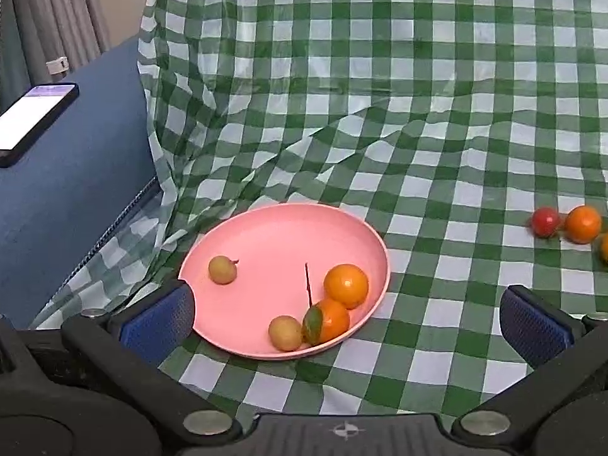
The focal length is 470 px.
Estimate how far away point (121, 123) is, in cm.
51.1
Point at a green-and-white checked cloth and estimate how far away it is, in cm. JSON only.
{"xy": [438, 36], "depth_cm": 67.9}
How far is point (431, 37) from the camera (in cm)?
68.1
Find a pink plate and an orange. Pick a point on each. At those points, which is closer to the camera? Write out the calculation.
Pink plate: at (270, 241), depth: about 48.9 cm
Orange: at (347, 286), depth: about 39.8 cm
Compare the depths: 39.8 < 48.9
Closer: orange
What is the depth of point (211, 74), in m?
0.670
